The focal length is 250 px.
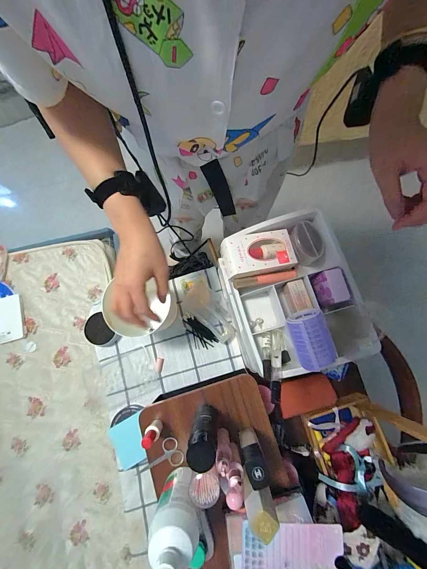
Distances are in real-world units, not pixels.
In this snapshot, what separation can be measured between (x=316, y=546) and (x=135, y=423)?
39.2 centimetres

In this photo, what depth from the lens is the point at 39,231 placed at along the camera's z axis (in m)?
1.51

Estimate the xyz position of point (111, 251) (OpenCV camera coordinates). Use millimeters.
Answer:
(-438, -140, 1060)

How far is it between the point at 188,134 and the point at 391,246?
1869 mm

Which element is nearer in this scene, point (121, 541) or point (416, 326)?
point (121, 541)

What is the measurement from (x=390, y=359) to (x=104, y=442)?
96.6 cm

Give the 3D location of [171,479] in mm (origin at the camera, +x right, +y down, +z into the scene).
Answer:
(-67, 313, 397)

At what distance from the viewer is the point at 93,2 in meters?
0.17

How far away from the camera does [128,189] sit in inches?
13.83

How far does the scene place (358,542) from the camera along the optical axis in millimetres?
440

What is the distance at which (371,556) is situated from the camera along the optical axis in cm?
43.8

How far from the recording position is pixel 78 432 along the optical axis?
88.7 centimetres

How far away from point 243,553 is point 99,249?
99.9cm

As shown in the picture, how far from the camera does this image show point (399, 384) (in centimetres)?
64.9

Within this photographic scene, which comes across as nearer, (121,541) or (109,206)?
(109,206)

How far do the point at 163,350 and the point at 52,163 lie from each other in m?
1.62

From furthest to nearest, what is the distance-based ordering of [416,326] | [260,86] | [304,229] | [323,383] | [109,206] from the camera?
1. [416,326]
2. [323,383]
3. [304,229]
4. [109,206]
5. [260,86]

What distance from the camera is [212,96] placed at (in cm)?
22.4

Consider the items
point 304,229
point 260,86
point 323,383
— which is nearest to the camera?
point 260,86

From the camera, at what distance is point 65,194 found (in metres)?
1.58

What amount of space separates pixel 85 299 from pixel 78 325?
104mm

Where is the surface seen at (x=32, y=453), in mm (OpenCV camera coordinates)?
(-642, 598, 877)

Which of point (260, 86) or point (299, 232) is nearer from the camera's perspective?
point (260, 86)
